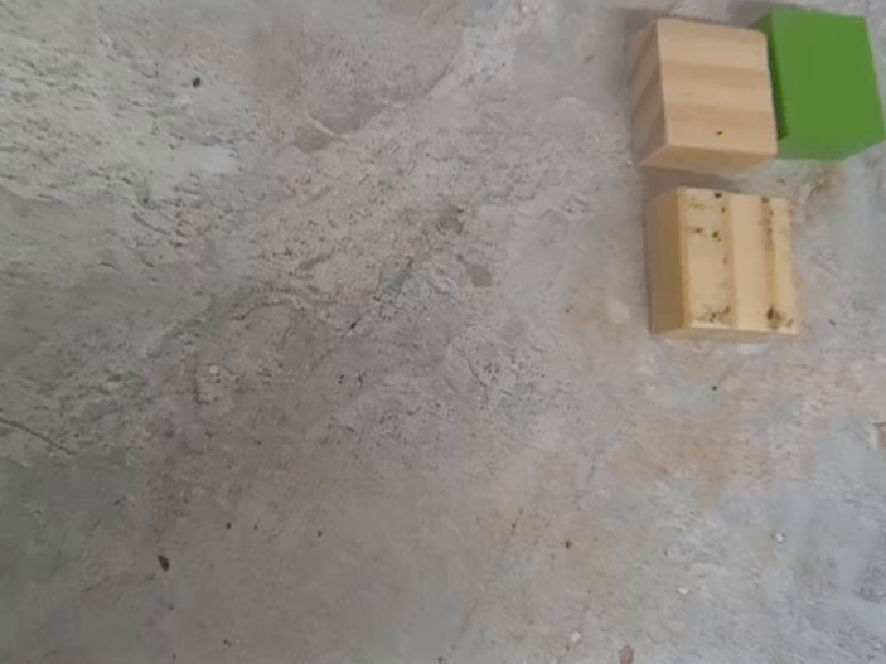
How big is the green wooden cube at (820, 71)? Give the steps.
True span ≈ 3.6 cm
Edge pixels: (809, 9), (837, 160)
Span in the image = √((837 - 809)² + (160 - 9)²) = 154 px
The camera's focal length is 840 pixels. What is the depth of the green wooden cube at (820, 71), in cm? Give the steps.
Distance from the camera = focal length × true span / span in the image = 840 × 3.6 / 154 = 19.6 cm
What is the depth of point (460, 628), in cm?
17.4
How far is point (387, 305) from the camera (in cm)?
18.3
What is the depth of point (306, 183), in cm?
18.3
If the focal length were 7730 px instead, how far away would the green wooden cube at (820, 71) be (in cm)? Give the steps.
Distance from the camera = focal length × true span / span in the image = 7730 × 3.6 / 154 = 180.7 cm
